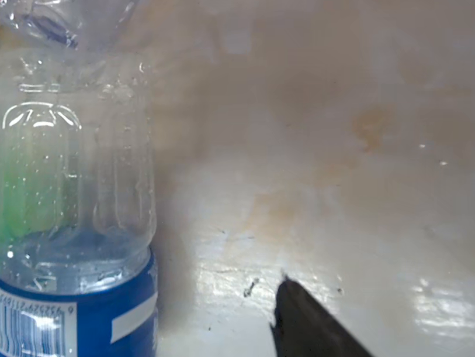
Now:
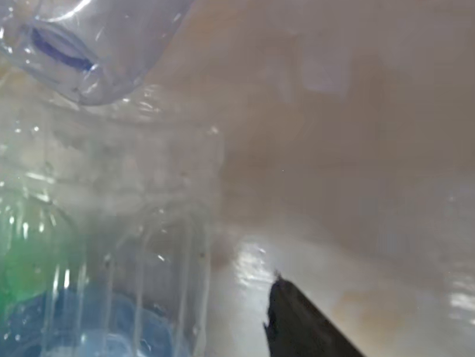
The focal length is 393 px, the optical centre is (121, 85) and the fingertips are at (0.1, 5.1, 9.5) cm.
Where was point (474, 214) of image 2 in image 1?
[333, 127]
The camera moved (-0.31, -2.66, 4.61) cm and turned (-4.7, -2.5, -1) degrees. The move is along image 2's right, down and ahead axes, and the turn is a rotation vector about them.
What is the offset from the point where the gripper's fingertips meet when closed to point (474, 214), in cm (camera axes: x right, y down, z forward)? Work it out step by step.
Same point in image 1: (333, 127)
Lens distortion: small
Without the rotation = (333, 127) rotated by (4.7, 2.5, 1) degrees = (354, 99)
Parallax in x = 354 − 474 = -120 px
Pixels from centre = 354 − 121 = 233 px
Depth = (focal length × move right − pixels from centre × move ahead) ÷ parallax = (393 × (-0.31) − 233 × 4.61) ÷ (-120) = (-121.83 − 1074.13) ÷ (-120) = -1195.96 ÷ (-120) = 10.0 cm
Right of the camera ≈ 9.0 cm
Down from the camera ≈ 3.1 cm
Offset = (right, down, depth) − fingertips = (9.0, 3.1, 10.0) − (0.1, 5.1, 9.5) = (8.9, -2.0, 0.5) cm
If I closed now, would that point be between the fingertips? no
